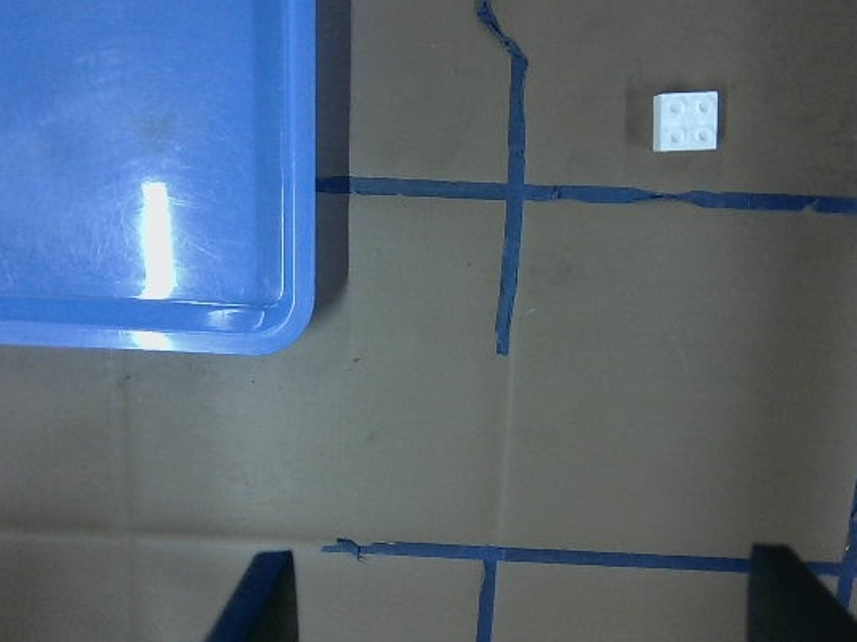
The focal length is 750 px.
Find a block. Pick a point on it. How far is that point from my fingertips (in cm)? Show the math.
Where the fingertips would meet: at (517, 564), depth: about 16.0 cm
Block: at (686, 127), depth: about 41.9 cm
Forward = object depth - fingertip depth = 41.9 - 16.0 = 25.9 cm
Right of the fingertips: about 11.4 cm
Down from the fingertips: about -15.3 cm
Straight-line distance = sqrt(forward^2 + right^2 + down^2) = sqrt(25.9^2 + 11.4^2 + (-15.3)^2) = 32.2 cm
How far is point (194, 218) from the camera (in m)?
0.453
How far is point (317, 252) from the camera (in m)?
0.457
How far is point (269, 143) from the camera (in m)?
0.443
